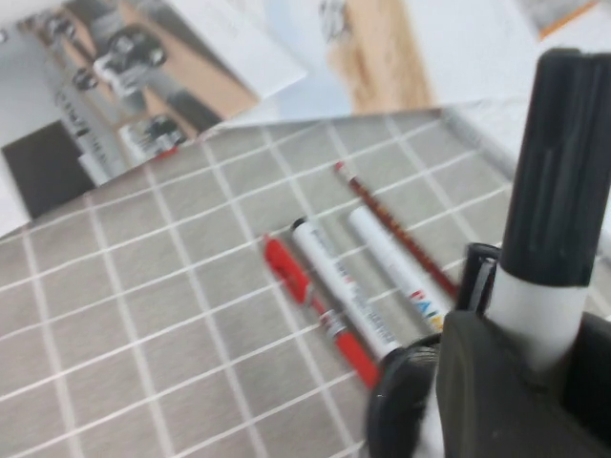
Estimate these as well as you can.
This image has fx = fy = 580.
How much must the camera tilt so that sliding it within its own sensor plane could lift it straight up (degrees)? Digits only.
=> 56
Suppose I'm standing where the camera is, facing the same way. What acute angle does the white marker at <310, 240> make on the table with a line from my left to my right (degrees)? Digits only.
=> 59
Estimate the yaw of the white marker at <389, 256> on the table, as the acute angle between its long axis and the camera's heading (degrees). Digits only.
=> 30
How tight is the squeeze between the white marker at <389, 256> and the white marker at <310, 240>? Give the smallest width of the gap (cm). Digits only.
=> 2.6
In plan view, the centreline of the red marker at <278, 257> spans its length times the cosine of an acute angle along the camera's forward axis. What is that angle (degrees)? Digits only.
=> 36
